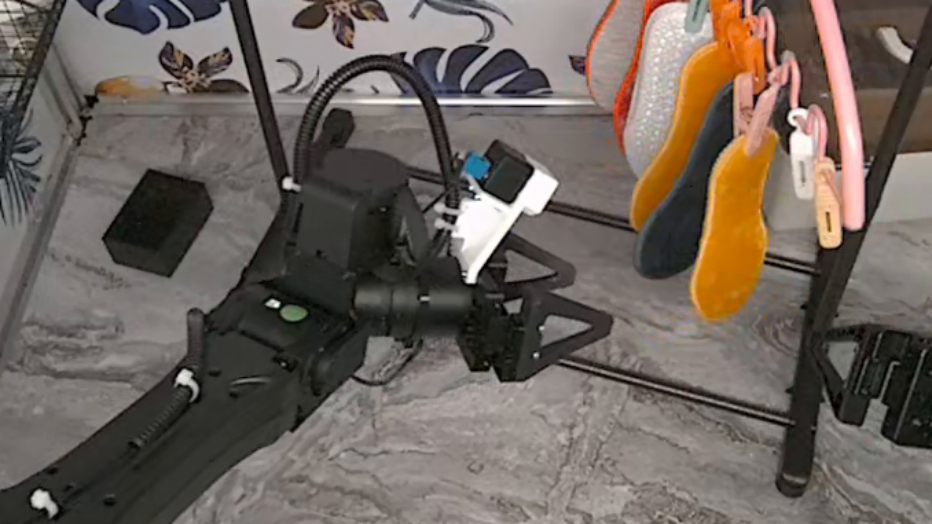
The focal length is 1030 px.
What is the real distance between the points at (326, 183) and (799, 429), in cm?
54.6
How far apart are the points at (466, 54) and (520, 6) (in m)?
0.103
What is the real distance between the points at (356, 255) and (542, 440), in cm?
39.2
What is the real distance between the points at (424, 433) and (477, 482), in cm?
7.0
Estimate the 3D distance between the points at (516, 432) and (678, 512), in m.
0.165
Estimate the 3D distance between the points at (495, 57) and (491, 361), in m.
0.604
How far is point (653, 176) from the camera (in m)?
0.872
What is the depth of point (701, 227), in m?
0.766
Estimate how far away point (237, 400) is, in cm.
55.5
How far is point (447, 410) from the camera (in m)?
0.985
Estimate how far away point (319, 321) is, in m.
0.624
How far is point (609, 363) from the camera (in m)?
1.013
